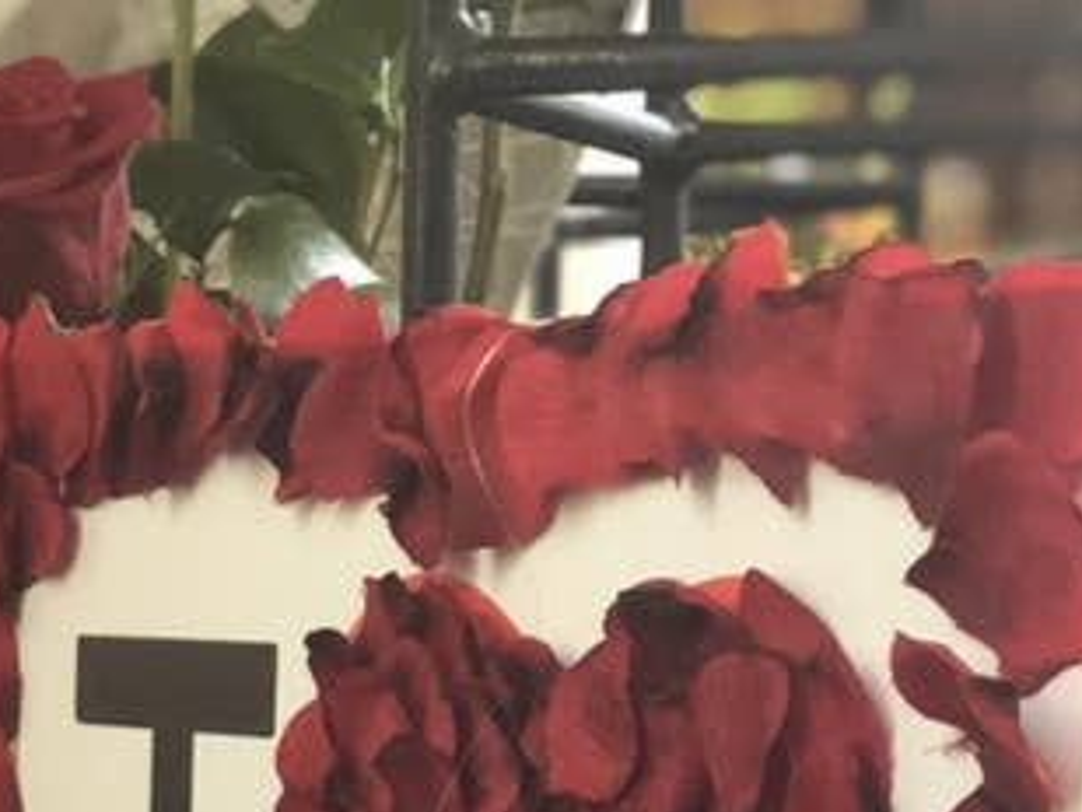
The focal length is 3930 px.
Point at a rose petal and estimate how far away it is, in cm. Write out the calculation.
Pixel: (1017, 565)
Edges: (975, 439), (1059, 670)
Size in pixels = √((1059 - 975)² + (670 - 439)²) = 246 px
Physical size ≈ 3.7 cm
Distance = focal length × physical size / size in pixels = 3930 × 3.7 / 246 = 59.1 cm
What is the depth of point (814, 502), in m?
0.622
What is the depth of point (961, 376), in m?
0.601
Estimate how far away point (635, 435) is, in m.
0.638
